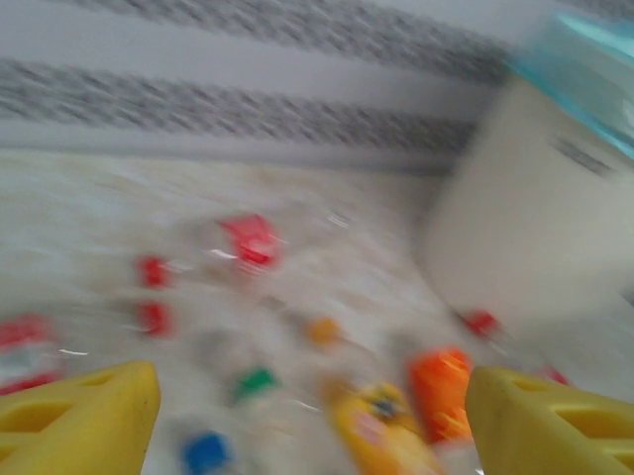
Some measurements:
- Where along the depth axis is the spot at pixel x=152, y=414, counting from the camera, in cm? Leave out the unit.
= 9.2
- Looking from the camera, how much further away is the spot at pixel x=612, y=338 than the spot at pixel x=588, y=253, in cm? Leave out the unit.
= 18.6
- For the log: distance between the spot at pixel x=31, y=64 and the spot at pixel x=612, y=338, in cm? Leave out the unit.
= 79.5
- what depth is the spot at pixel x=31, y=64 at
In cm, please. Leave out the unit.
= 40.0
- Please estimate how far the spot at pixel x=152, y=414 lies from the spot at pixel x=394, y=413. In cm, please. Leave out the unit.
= 24.6
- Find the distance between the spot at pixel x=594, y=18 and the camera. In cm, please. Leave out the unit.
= 59.3
